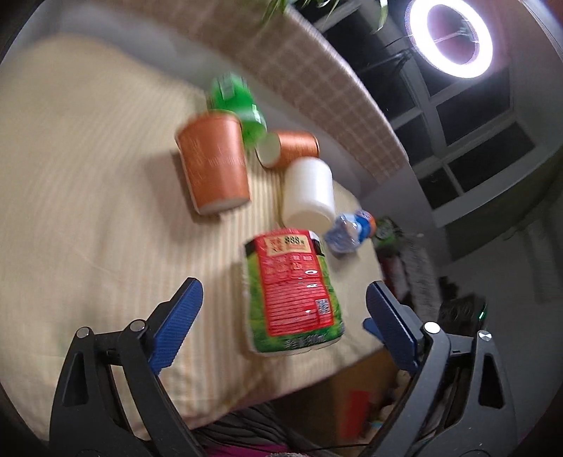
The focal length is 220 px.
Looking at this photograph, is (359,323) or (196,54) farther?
(359,323)

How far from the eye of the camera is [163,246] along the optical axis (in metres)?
0.163

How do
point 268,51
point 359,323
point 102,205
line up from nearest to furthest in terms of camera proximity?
point 102,205
point 268,51
point 359,323

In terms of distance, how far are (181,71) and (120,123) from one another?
0.197 m

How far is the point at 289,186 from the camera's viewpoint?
295 mm

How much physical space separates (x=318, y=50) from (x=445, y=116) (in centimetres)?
164.4

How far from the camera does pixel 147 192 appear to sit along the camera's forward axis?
170 millimetres

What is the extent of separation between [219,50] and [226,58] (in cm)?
2.2

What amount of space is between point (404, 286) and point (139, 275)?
1097 millimetres

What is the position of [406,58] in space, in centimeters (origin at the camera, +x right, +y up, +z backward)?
(31.9, 42.0, -36.7)

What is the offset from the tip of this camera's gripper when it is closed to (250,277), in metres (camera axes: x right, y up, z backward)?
(-0.025, -0.009, -0.037)

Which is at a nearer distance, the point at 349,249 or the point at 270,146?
the point at 270,146

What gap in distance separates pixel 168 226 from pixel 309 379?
0.758 ft

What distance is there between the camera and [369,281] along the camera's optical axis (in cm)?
43.9

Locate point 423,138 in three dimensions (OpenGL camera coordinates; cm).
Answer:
(119.7, 70.7, -144.9)

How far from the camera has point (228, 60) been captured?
284 mm

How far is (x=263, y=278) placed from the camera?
16.2 cm

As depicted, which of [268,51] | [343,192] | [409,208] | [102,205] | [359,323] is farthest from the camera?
[409,208]

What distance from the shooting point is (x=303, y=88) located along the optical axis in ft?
1.155

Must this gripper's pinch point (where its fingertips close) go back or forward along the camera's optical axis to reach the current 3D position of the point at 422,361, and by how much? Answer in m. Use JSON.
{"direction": "back", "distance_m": 0.077}

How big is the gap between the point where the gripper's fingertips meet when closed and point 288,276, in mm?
30

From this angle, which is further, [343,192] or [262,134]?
[343,192]

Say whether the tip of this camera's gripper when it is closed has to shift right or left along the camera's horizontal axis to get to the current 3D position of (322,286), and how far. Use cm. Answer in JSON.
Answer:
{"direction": "right", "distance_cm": 3.2}

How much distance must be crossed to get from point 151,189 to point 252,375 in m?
0.198

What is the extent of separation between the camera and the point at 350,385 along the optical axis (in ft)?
2.098

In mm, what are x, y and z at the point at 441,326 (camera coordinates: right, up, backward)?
(224, -147, -216)

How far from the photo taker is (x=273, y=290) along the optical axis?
155 mm
